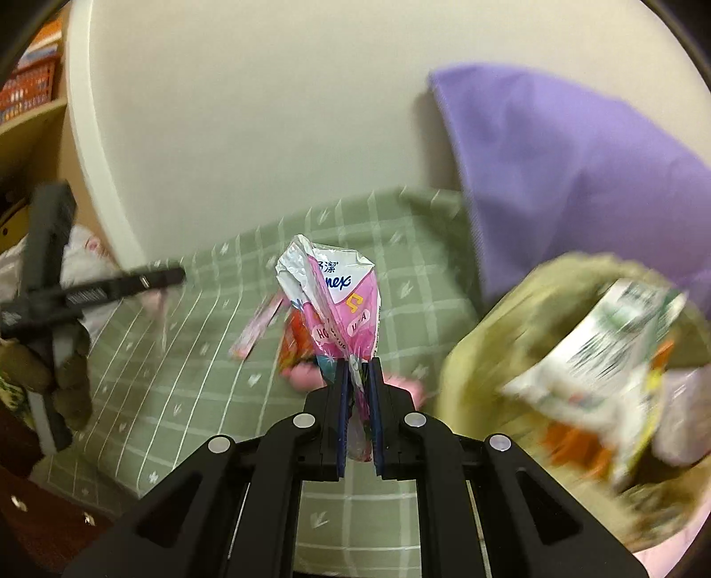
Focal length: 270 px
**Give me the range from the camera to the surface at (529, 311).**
about 17.3 cm

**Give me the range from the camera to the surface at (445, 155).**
about 34.0 cm

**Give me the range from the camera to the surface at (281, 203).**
about 40.1 cm

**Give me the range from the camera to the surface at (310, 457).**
about 6.6 cm

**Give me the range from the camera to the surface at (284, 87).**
about 28.7 cm

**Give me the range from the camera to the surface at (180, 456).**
about 22.9 cm

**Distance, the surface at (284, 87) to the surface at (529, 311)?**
about 39.3 cm

